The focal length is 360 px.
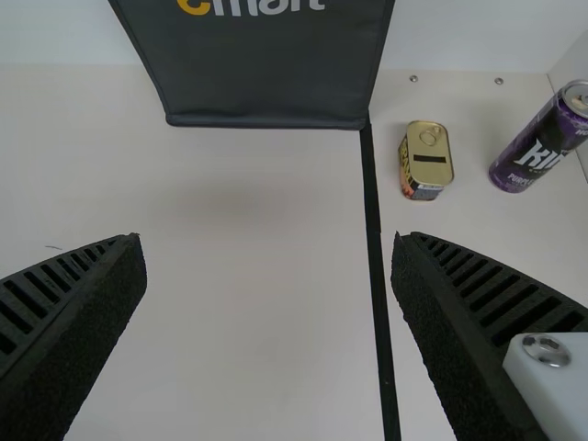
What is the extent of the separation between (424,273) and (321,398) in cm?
34.9

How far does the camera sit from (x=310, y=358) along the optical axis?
0.408 meters

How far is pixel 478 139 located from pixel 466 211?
5.16 inches

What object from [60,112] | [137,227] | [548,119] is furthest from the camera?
[60,112]

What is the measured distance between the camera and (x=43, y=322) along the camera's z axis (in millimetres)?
73

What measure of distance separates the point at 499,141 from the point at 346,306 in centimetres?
35.0

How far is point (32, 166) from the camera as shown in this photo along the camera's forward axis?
1.672 feet

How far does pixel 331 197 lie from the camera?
1.627ft

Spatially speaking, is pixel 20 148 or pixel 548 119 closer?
pixel 548 119

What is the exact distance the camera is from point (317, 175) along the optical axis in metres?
0.511

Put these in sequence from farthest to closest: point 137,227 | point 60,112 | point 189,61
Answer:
point 60,112 → point 137,227 → point 189,61

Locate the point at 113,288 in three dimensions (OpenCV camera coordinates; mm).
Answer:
(-47, 18, 93)

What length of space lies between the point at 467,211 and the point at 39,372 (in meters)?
0.512

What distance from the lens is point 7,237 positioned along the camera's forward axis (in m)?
0.464

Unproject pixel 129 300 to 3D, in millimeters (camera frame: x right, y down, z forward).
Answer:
(-47, 23, 102)

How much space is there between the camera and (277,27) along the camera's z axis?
1.304ft

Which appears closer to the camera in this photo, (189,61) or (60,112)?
(189,61)

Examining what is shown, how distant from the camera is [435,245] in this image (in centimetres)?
10.1

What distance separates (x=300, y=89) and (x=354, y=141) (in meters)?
0.113

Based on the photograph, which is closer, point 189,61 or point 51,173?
point 189,61

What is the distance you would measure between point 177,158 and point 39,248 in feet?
0.695

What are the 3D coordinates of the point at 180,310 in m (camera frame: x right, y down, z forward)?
(-0.136, 0.107, 0.428)

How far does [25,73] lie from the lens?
584mm
